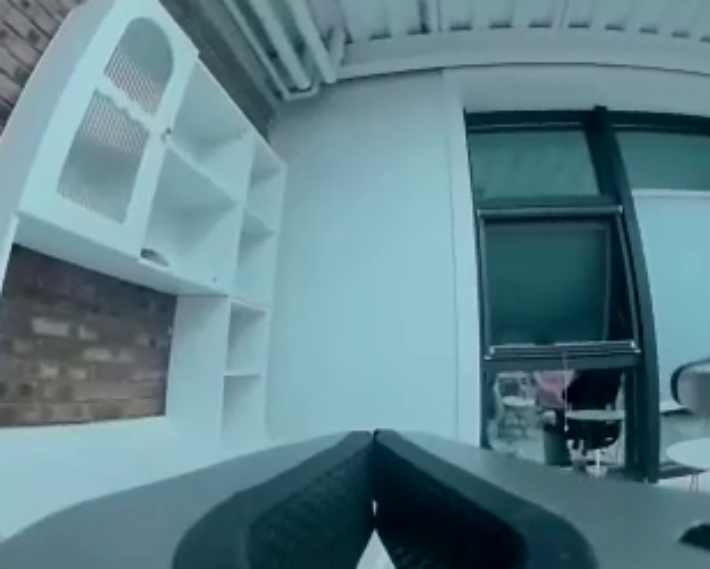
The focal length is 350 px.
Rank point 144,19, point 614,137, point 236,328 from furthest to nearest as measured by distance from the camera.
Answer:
point 614,137 > point 236,328 > point 144,19

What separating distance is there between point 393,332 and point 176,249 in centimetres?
93.1

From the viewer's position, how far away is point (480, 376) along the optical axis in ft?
4.573

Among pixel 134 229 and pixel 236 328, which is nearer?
pixel 134 229

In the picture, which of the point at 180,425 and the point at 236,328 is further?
the point at 236,328

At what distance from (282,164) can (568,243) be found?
1.615m

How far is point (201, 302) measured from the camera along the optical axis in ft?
3.660

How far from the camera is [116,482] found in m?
0.624

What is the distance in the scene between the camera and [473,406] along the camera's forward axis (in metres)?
1.368

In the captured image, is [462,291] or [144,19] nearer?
[144,19]

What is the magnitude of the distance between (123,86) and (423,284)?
4.254 feet

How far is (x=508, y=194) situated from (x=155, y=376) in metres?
2.010

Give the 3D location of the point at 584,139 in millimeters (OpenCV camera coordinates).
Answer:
(1502, -949, 1900)

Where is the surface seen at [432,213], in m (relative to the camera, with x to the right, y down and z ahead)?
(0.367, -0.341, 1.601)

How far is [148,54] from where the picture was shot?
684 millimetres

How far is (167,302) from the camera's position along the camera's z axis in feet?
3.919

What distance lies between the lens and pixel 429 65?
173.1cm

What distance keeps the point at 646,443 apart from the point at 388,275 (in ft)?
5.124

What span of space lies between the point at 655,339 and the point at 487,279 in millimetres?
958

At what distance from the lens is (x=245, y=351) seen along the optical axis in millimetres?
1327

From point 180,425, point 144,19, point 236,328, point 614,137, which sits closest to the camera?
point 144,19

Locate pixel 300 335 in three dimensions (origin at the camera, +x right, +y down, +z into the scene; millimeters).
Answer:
(-249, 233, 1579)

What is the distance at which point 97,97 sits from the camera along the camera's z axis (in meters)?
0.577
